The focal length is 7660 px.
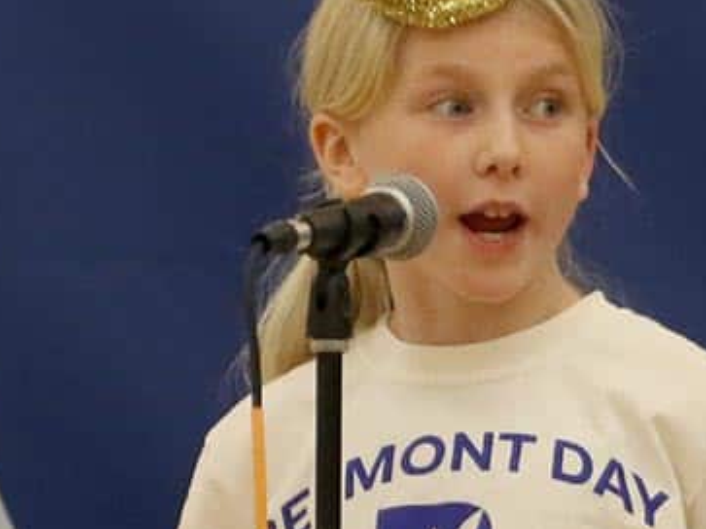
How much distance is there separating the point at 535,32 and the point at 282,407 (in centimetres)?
46

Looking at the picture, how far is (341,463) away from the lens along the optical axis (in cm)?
661

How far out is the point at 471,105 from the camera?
713 centimetres

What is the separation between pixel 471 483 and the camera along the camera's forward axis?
699cm

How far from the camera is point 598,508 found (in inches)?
274

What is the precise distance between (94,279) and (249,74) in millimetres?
314

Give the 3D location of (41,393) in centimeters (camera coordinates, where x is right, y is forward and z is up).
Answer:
(-36, 900, -15)

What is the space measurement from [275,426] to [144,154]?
1.65 metres

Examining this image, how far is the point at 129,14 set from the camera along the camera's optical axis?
8919 mm

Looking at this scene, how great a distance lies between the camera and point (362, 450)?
23.2ft

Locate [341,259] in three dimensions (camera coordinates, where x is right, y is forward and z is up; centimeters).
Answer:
(-1, 596, 0)

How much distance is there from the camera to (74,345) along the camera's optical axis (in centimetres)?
898

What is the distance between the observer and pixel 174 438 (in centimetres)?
894

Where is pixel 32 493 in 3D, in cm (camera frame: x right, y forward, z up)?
(-38, 900, -27)

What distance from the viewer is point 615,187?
340 inches
